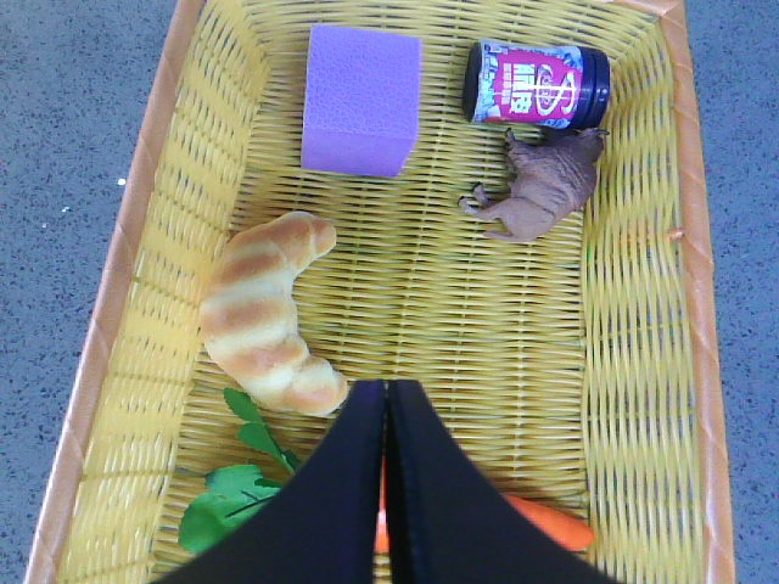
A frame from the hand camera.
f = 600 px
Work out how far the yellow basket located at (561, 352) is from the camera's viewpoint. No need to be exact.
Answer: 0.35 m
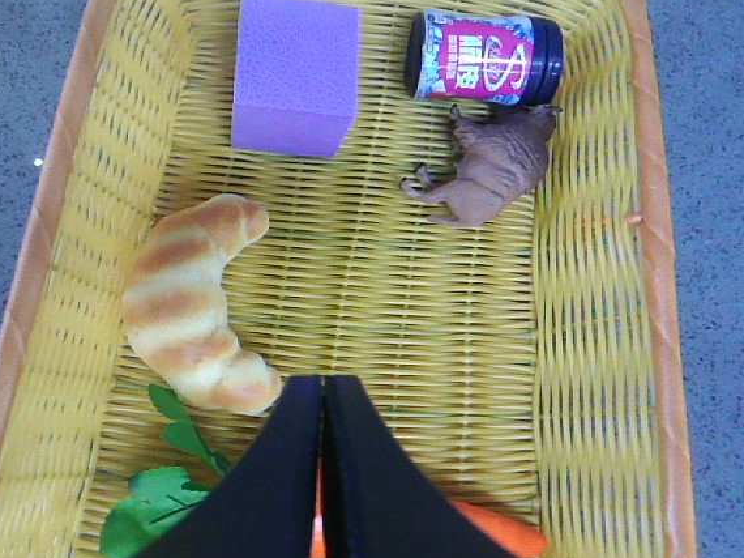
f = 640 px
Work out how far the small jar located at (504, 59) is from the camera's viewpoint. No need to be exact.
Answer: 0.35 m
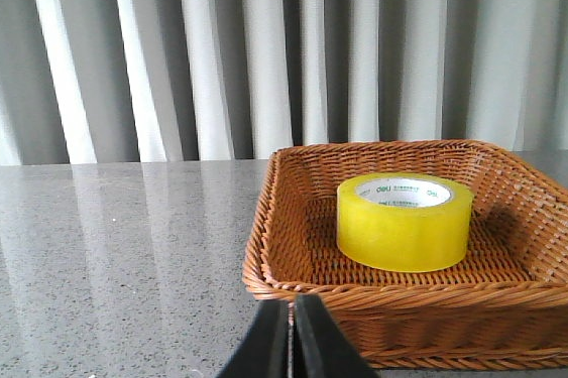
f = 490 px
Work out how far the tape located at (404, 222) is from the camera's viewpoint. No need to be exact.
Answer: 0.38 m
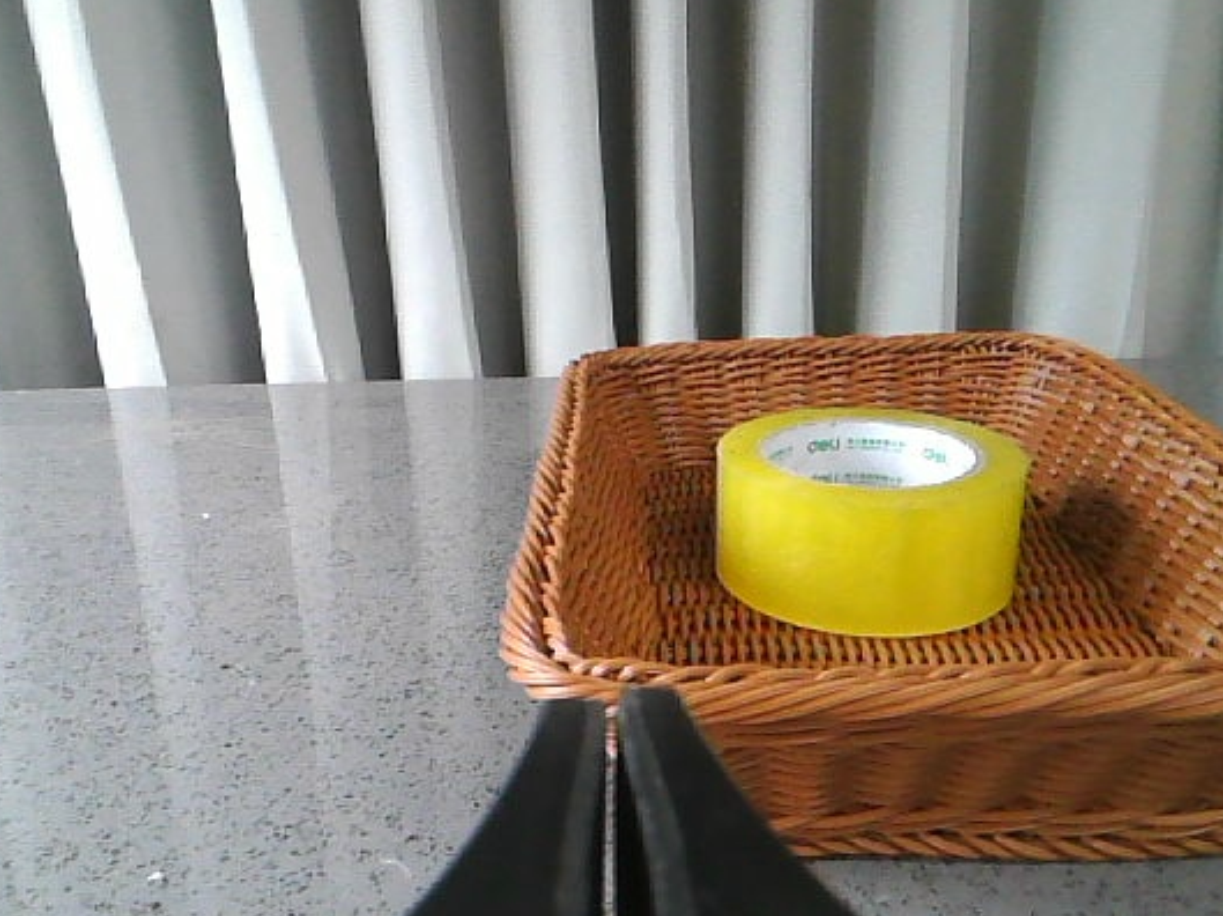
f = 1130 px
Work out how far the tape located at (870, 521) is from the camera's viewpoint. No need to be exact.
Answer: 0.38 m
